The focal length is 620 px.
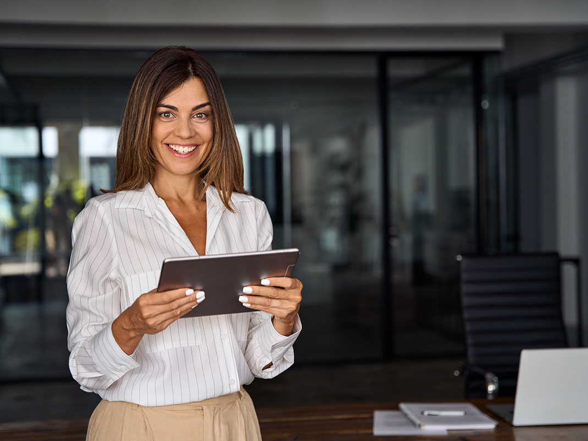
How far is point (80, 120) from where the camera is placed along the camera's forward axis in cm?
521

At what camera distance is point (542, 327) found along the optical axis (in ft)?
10.2

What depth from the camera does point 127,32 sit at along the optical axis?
202 inches

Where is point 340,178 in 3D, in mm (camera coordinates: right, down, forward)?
(421, -375, 5623)

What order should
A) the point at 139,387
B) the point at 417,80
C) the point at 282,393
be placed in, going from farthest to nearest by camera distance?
the point at 417,80, the point at 282,393, the point at 139,387

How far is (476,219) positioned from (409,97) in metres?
1.28

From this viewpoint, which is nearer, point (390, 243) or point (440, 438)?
point (440, 438)

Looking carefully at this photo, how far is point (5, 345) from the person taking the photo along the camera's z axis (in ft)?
16.8

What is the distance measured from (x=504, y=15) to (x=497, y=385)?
10.7ft

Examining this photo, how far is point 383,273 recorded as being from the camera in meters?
5.70

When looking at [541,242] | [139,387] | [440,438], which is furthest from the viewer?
[541,242]

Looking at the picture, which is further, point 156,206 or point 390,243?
point 390,243

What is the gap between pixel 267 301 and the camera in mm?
1233

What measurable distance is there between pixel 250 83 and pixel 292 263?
4422 millimetres

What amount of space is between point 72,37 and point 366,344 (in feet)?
12.0

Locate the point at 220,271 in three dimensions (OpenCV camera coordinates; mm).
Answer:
(-135, 93, 1140)

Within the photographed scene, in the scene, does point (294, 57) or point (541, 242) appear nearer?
point (294, 57)

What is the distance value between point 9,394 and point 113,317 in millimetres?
4126

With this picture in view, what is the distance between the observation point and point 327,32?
533cm

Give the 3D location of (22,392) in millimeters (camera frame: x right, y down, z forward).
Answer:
(-2143, 1354, 4876)

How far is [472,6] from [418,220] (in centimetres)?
191

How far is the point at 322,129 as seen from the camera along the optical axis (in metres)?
5.54

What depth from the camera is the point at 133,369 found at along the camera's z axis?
51.0 inches
